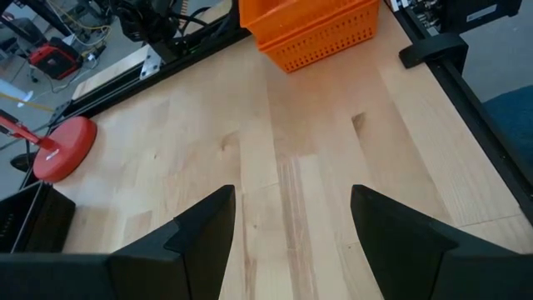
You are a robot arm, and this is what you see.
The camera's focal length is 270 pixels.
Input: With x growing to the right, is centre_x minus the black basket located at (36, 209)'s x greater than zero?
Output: yes
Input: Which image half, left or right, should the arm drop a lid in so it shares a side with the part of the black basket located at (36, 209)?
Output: left
